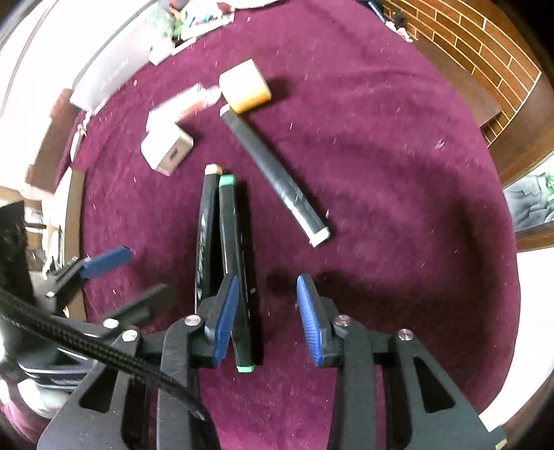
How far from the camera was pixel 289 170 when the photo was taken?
0.153m

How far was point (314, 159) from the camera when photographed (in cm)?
14.7

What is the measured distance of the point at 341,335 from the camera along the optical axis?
71mm

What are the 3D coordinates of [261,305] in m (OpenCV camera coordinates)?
(-0.004, 0.056, 0.145)

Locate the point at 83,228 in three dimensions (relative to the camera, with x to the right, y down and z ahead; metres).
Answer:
(-0.332, 0.001, 0.281)

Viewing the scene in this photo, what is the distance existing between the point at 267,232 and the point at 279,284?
38mm

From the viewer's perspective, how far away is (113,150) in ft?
0.900

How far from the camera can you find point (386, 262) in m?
0.119

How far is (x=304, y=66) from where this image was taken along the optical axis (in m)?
0.163

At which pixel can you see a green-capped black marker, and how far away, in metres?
(230, 225), 0.151 metres

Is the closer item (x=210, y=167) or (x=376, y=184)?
(x=376, y=184)

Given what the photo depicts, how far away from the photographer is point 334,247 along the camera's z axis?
133 millimetres

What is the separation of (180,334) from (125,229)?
0.211 meters

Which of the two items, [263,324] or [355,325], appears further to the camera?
[263,324]

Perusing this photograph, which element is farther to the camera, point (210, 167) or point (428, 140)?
point (210, 167)

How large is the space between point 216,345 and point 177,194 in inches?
6.25

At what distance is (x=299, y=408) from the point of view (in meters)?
0.120

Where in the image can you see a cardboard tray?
(74, 193)

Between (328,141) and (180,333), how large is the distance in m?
0.150

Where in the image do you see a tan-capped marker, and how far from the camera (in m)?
(204, 221), 0.158 m
